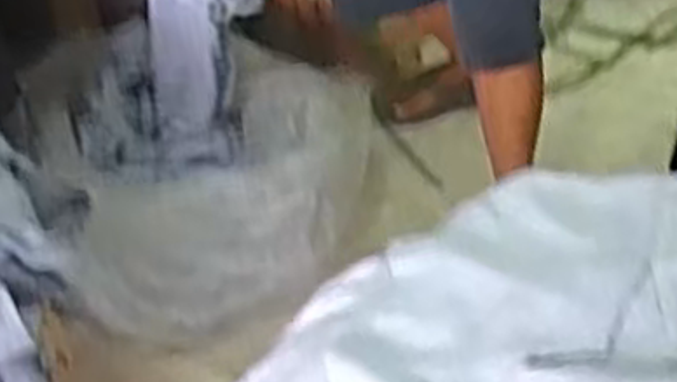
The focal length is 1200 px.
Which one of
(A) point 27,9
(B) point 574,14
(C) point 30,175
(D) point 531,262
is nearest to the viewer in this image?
(D) point 531,262

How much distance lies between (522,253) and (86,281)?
0.951 m

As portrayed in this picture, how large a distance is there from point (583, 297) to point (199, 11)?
90.1cm

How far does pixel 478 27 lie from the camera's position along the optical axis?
5.361 ft

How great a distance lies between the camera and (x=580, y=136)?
2.009 meters

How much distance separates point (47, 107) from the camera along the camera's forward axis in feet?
5.275

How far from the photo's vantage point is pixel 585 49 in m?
2.217

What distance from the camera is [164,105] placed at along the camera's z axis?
5.478 feet

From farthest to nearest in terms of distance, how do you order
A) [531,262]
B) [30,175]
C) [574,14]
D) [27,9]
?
[574,14] > [27,9] > [30,175] > [531,262]

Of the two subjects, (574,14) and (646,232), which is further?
(574,14)

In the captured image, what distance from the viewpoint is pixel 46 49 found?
5.348 ft

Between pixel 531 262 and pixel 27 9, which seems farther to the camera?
pixel 27 9

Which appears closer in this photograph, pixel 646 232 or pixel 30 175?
pixel 646 232

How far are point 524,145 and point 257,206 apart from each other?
0.369 m

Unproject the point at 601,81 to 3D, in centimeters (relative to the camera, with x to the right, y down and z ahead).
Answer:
(44.9, -18.8, 203.4)

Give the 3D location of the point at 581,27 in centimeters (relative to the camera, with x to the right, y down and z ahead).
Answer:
(45.3, -30.5, 221.6)

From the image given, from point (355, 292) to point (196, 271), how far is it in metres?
0.720

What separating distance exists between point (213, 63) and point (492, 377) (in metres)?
0.948

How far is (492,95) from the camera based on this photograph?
1605 mm

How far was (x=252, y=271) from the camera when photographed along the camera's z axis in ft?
5.405

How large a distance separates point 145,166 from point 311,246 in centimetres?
25.5

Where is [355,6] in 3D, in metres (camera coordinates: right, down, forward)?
(0.025, -0.271, 1.759)

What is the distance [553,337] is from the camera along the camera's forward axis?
727 mm
